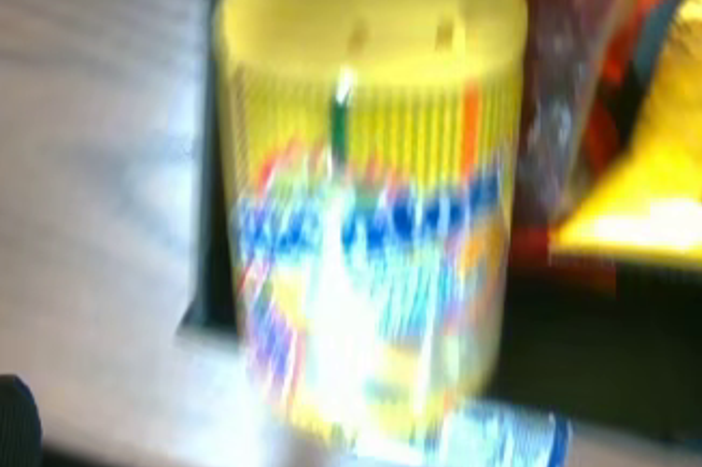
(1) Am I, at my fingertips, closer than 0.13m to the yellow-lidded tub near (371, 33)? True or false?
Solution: true
